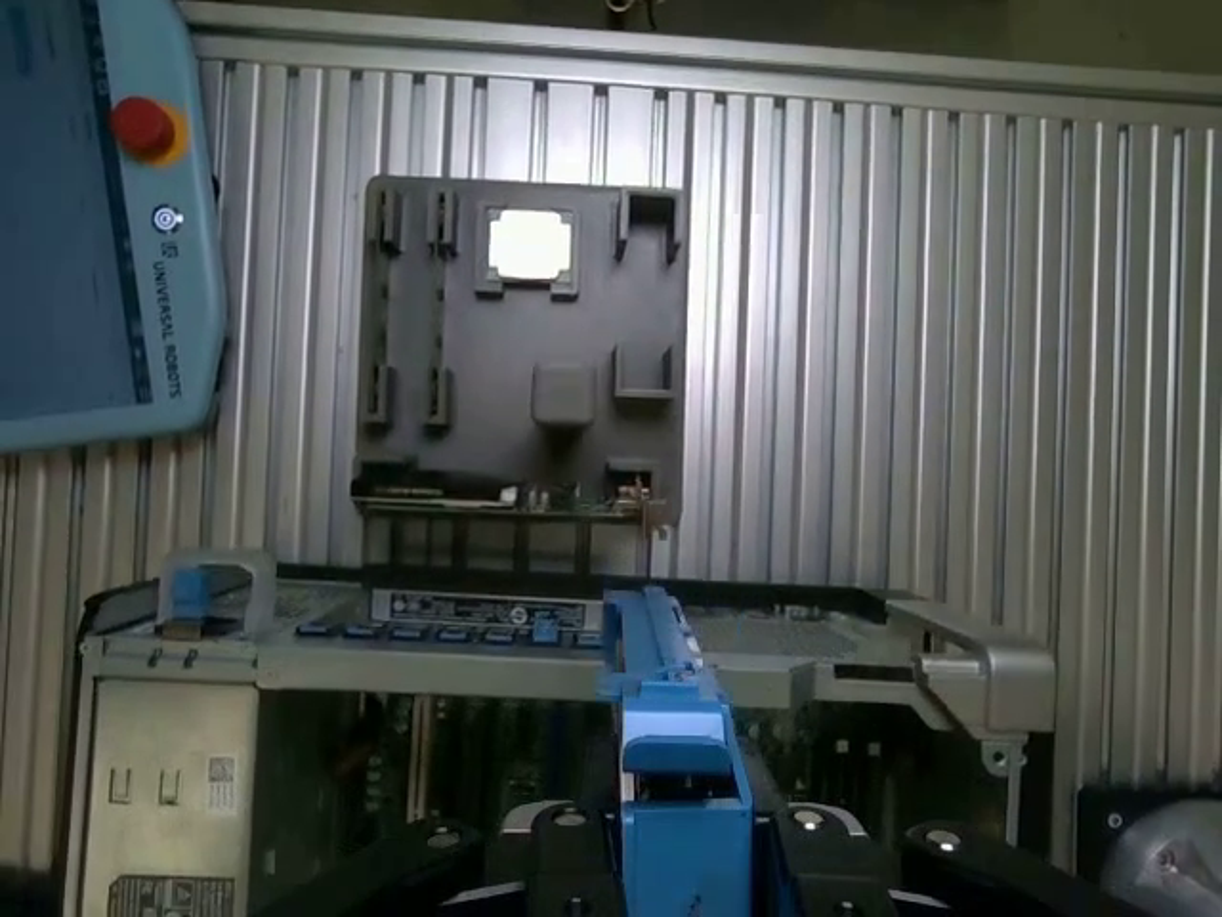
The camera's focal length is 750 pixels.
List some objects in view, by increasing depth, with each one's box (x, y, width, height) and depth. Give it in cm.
metal server chassis: [65, 552, 989, 363], 30.7 cm
round metal part: [151, 204, 32, 31], 43.2 cm

